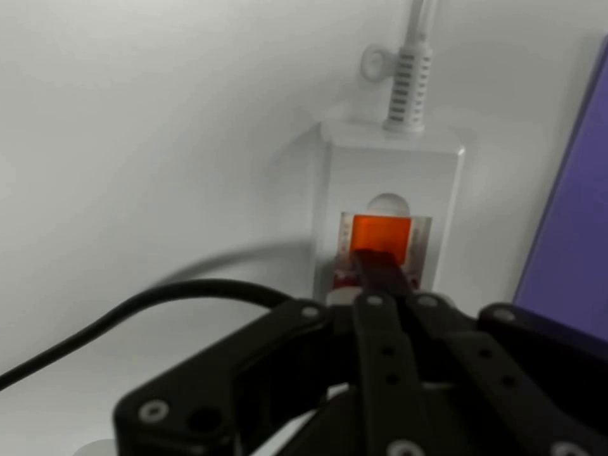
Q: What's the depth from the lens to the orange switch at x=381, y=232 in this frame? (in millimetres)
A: approximately 165 mm
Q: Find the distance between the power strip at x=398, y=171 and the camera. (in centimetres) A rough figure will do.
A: approximately 16 cm
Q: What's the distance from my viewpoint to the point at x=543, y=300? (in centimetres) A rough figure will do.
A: approximately 23 cm
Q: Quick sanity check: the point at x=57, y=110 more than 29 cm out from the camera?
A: no
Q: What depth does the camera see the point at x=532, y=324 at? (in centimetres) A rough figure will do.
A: approximately 12 cm
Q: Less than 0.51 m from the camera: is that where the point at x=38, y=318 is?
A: yes
